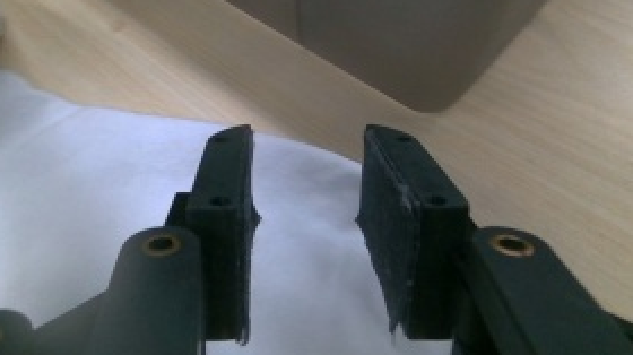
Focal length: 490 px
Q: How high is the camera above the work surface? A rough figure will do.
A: 132 millimeters
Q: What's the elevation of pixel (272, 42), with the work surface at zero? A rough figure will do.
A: 0 millimeters
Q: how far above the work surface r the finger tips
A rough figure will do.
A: 34 millimeters
